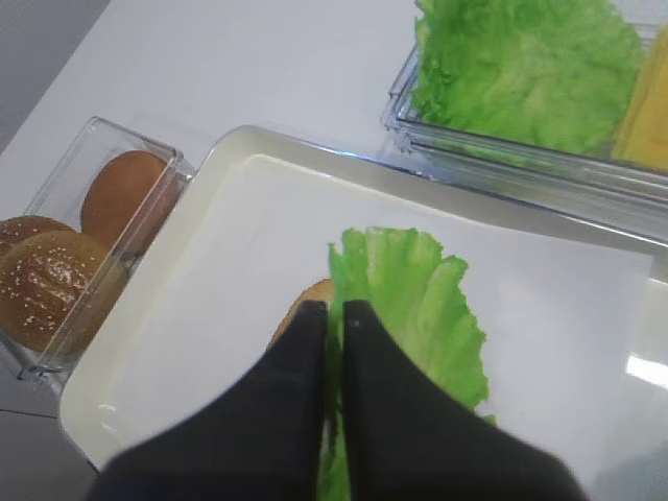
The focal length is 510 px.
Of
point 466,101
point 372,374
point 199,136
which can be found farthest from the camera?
point 199,136

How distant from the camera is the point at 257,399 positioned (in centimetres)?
7.4

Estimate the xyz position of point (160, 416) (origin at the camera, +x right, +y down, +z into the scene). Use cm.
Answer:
(-11.9, 12.2, 34.5)

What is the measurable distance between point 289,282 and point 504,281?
14.1 cm

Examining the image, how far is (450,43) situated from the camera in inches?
10.93

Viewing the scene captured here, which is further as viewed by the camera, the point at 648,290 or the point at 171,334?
the point at 171,334

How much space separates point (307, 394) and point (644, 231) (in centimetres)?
22.6

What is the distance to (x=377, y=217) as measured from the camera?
1.107 feet

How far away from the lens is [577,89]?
0.906 feet

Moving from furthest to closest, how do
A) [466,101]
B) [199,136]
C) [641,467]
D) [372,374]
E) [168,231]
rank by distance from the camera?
[199,136] → [168,231] → [466,101] → [641,467] → [372,374]

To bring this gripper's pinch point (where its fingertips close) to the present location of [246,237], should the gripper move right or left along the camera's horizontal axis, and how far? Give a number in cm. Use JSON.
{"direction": "left", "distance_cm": 6.7}

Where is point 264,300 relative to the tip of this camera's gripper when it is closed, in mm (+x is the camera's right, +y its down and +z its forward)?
(-49, 20, 226)

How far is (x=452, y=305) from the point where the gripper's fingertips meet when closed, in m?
0.048

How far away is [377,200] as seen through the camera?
344 millimetres

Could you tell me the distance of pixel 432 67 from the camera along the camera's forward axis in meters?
0.273

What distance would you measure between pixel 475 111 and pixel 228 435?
26.1 centimetres

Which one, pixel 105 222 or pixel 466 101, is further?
pixel 105 222

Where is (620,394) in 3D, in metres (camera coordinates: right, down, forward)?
(0.130, 0.073, 0.236)

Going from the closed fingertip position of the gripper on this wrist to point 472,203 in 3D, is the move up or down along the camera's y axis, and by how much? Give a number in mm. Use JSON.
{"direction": "up", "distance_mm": 44}

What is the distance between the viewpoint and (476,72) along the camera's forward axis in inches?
11.57

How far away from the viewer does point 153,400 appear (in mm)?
354

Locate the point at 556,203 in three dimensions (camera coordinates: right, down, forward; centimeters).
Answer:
(11.4, -1.7, 26.6)

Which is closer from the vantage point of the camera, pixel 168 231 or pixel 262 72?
pixel 168 231

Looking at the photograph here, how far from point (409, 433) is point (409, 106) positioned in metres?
0.235

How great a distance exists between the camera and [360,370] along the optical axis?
3.34 inches

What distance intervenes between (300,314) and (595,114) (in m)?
0.228

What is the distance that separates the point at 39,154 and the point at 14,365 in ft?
0.970
